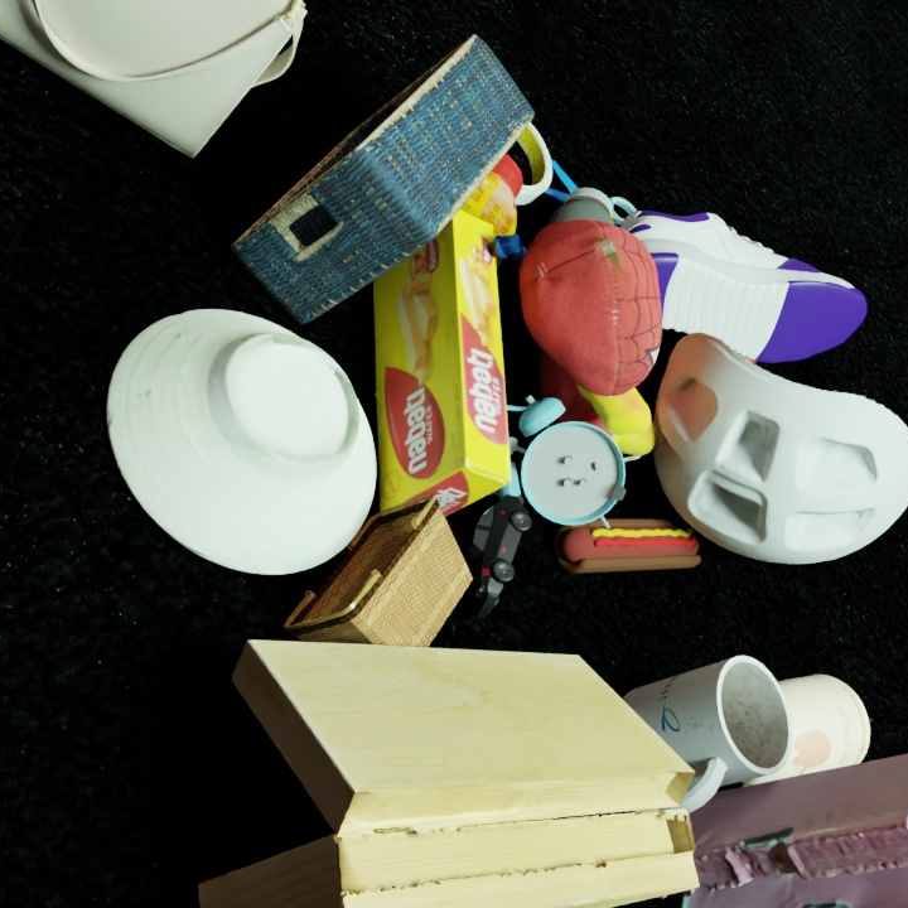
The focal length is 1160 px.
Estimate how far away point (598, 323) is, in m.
0.795
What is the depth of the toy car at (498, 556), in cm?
79.1
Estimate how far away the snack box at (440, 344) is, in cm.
78.3
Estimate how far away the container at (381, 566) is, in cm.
70.5
